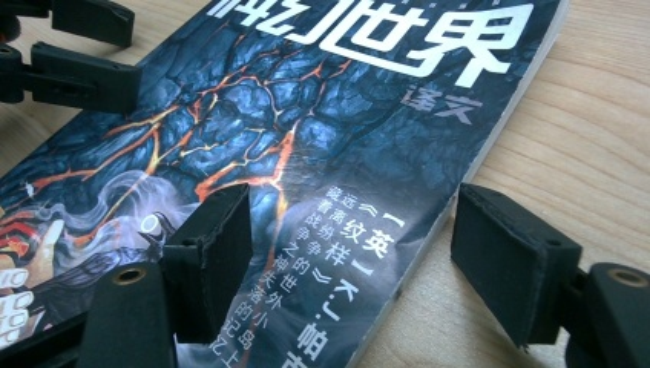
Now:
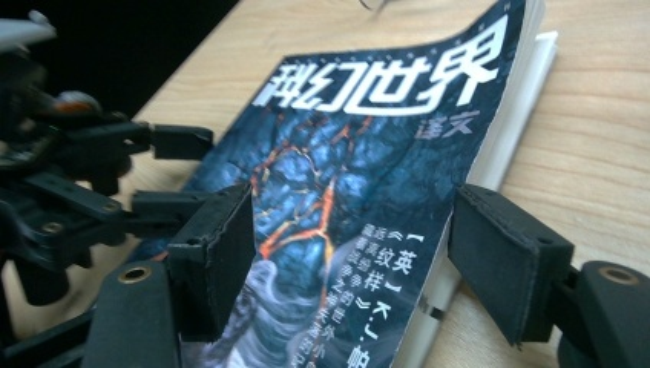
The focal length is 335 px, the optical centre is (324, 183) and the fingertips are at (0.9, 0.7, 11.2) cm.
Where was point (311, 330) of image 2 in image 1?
[253, 294]
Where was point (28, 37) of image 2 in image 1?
out of view
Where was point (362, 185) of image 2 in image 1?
[331, 138]
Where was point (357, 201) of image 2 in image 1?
[323, 156]
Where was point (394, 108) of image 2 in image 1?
[379, 58]
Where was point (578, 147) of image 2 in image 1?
[556, 141]
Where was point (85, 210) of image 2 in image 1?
out of view
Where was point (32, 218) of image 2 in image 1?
out of view
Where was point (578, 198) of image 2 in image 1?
[548, 192]
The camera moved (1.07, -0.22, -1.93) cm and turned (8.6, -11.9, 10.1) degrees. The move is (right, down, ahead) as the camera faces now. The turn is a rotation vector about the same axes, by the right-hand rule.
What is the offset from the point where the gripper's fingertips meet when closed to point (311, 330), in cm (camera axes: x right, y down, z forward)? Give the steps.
Same point in image 1: (253, 294)
Lens distortion: small
Without the rotation = (253, 294) rotated by (-8.6, 11.9, -10.1) degrees = (347, 356)
Shift in x = 347 − 311 = 36 px
Pixels from centre = 347 − 324 = 23 px
Depth = (focal length × move right − pixels from centre × move ahead) / shift = (335 × 1.07 − 23 × (-1.93)) / 36 = (358.45 − (-44.39)) / 36 = 402.84 / 36 = 11.2 cm
Right of the camera = (x − centre x) × depth / focal length = (311 − 324) × 11.2 / 335 = -0.4 cm
Down from the camera = (y − centre y) × depth / focal length = (330 − 183) × 11.2 / 335 = 4.9 cm
Offset = (right, down, depth) − fingertips = (-0.4, 4.9, 11.2) − (0.9, 0.7, 11.2) = (-1.3, 4.2, 0.0) cm
Would the fingertips close on that exact spot? no
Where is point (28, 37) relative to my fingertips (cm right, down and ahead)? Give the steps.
Same point in image 1: out of view, so can't triangulate
Depth ≈ 15.9 cm
Right of the camera ≈ -14.2 cm
Down from the camera ≈ -7.0 cm
Offset = (right, down, depth) − fingertips = (-14.2, -7.0, 15.9) − (0.9, 0.7, 11.2) = (-15.1, -7.7, 4.7) cm
Would the fingertips close on that exact spot? no
